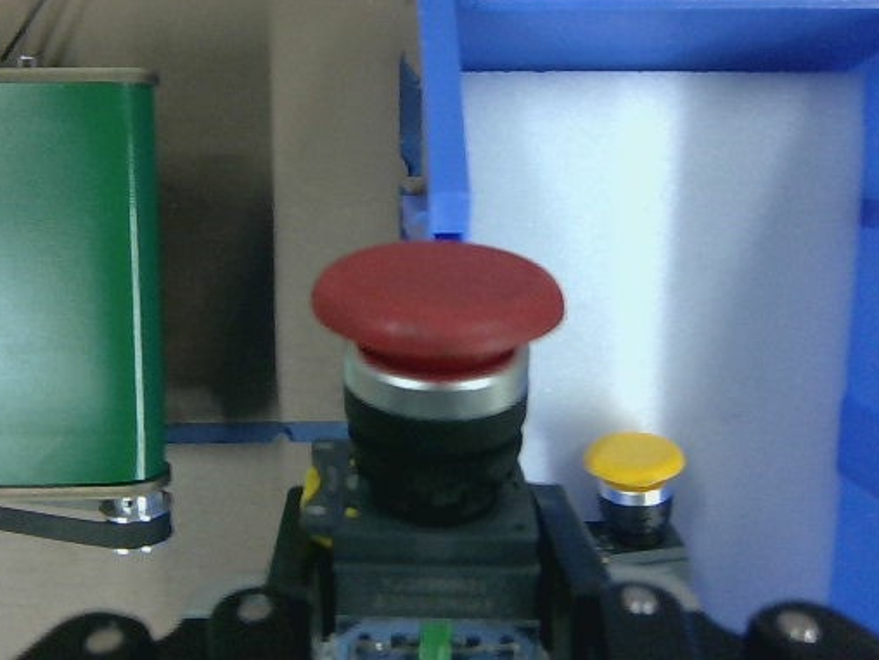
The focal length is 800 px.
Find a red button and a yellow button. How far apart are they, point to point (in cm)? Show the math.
Red button: pixel (433, 309), depth ≈ 12.7 cm
Yellow button: pixel (635, 461), depth ≈ 32.3 cm
Gap in the image plane ≈ 12.5 cm
Depth gap = 32.3 − 12.7 = 19.6 cm
Total distance = √(gap in the image plane² + depth gap²) = √(12.5² + 19.6²) = 23.2 cm
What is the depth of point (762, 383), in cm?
34.3
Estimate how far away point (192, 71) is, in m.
0.356
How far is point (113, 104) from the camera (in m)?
0.292
